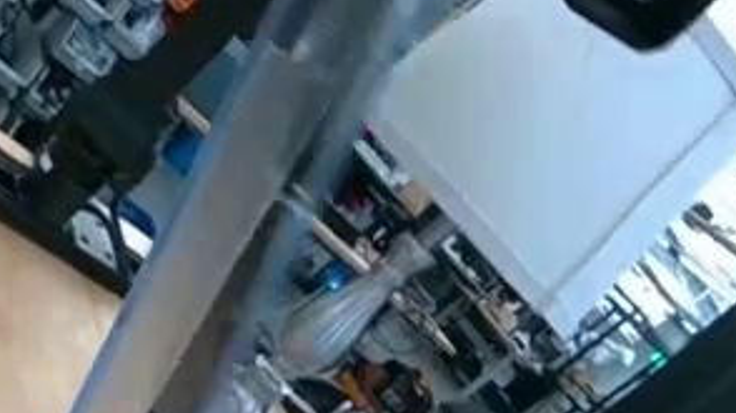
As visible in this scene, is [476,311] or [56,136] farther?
[476,311]

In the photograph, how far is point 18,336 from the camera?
540 millimetres

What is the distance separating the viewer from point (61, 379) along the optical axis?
0.545m

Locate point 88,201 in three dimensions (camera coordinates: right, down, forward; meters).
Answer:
(-0.242, -0.005, 0.677)

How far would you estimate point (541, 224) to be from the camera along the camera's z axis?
571 millimetres

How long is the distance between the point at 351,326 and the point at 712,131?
29.1 centimetres

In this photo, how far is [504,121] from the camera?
593 millimetres

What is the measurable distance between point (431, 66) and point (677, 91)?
16.2cm

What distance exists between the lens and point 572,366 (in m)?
5.412

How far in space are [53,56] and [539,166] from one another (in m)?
1.761

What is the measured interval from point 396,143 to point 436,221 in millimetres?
94

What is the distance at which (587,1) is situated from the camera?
0.828 feet

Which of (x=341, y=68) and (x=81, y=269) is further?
(x=81, y=269)

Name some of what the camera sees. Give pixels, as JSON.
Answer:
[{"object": "case", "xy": [259, 168]}]

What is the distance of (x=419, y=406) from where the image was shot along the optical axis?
3.023 meters

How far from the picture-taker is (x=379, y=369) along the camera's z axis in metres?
3.020

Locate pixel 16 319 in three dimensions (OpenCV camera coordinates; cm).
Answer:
(-25.6, 8.1, 55.4)

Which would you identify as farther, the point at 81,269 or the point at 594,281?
the point at 81,269
